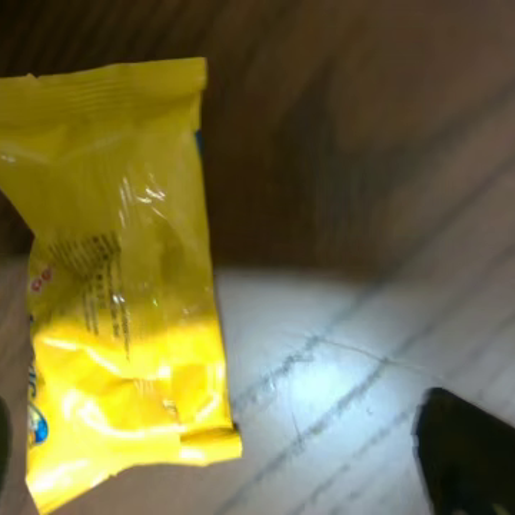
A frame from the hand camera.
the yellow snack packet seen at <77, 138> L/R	Left
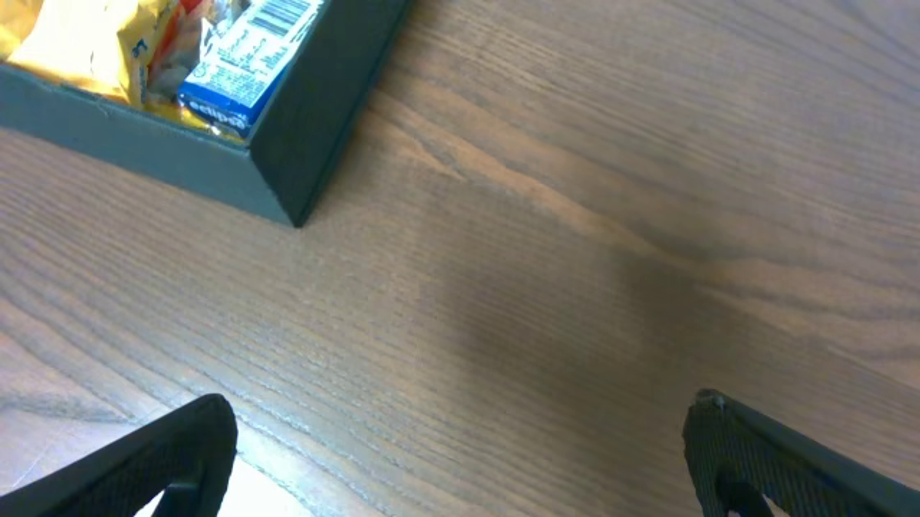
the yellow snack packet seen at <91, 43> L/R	Left
